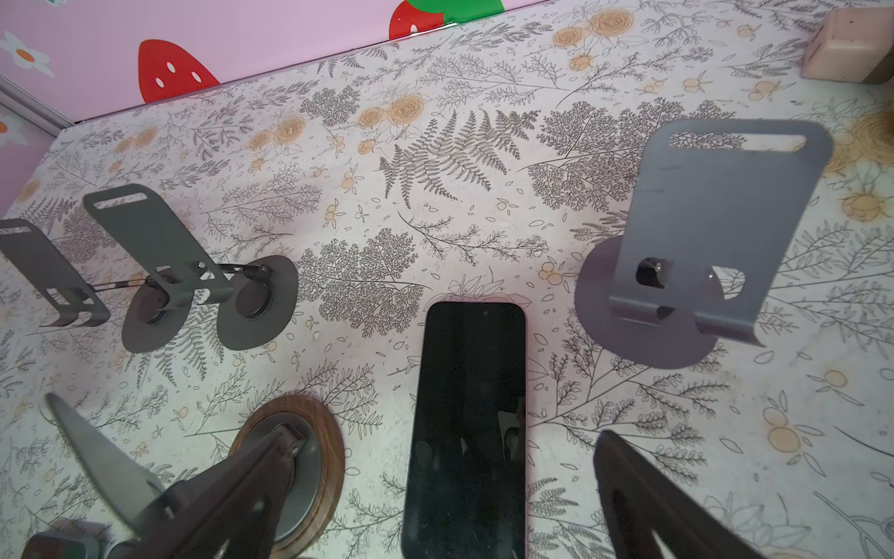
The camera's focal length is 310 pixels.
Operator: How much reach is still needed along the approach axis to get level with the black phone seen at (463, 511)?
A) 4 cm B) 13 cm C) 7 cm D) 24 cm
Robot: A) 4 cm
Operator: The gripper must shift which way to line up with the black phone seen at (463, 511), left or right?
A) right B) left
Robot: A) right
